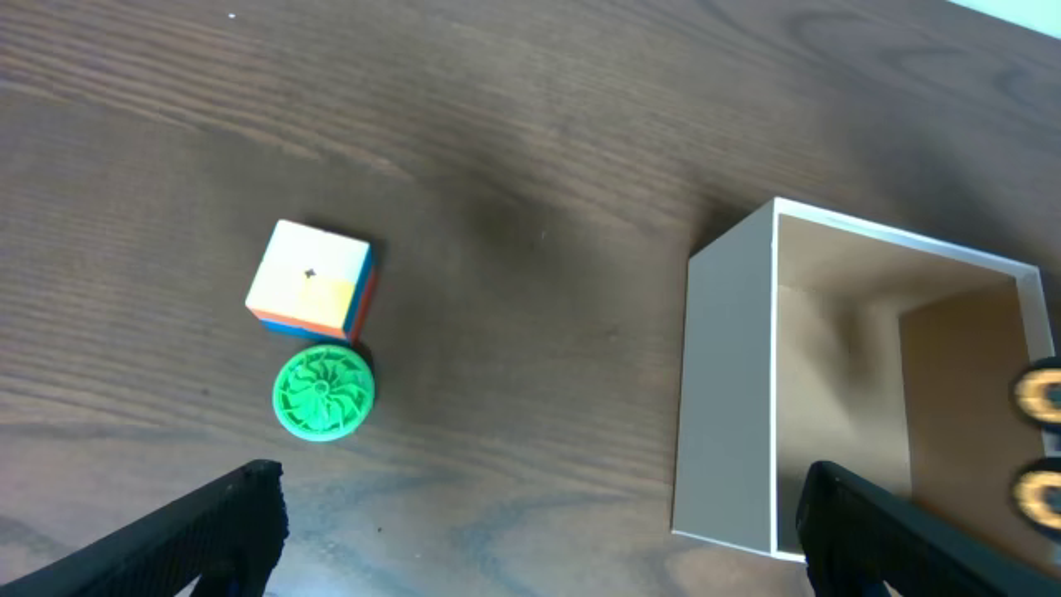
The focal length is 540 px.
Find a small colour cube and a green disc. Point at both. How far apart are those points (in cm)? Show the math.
Small colour cube: pixel (315, 279), depth ≈ 27.9 cm
Green disc: pixel (325, 383), depth ≈ 28.8 cm
Offset across the image ≈ 5.6 cm
Depth offset = 28.8 − 27.9 = 0.9 cm
Distance = √(offset across the image² + depth offset²) = √(5.6² + 0.9²) = 5.7 cm
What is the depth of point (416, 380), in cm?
32.5
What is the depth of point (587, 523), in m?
0.324
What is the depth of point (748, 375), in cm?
28.4
